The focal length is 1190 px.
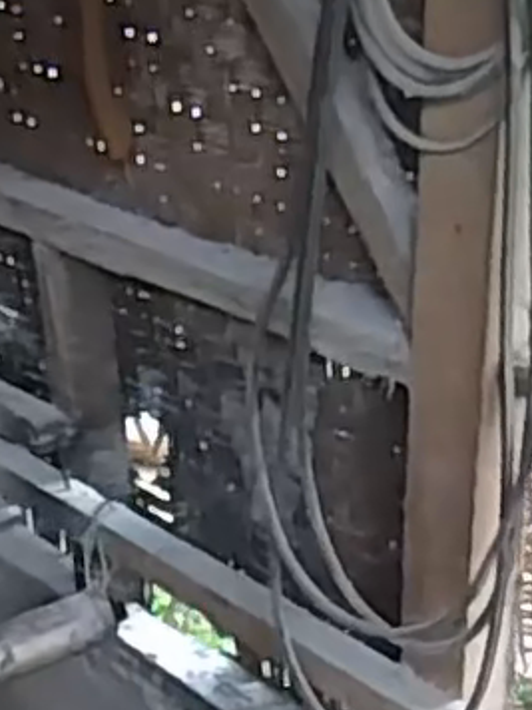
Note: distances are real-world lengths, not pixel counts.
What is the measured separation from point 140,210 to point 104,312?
157 mm

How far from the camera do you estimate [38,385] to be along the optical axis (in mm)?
1754

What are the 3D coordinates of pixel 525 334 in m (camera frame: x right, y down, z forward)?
(0.213, -0.017, 0.968)

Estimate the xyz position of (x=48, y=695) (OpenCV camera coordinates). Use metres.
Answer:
(-0.332, 0.521, 1.814)

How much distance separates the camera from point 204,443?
1509mm

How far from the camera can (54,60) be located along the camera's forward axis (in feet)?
5.055

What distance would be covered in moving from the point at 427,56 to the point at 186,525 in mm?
798

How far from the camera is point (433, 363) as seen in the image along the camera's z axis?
3.649ft

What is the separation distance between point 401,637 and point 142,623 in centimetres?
62.0

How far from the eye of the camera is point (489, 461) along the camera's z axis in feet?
3.589

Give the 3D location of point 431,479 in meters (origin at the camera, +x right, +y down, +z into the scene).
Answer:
(0.163, 0.123, 1.155)

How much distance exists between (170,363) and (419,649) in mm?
526

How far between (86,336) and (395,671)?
62.5cm

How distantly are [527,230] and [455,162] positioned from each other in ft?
0.408

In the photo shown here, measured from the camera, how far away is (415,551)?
1189mm

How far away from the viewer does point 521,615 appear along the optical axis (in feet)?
3.963

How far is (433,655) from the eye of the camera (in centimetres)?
118.0

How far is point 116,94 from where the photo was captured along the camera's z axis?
1422mm
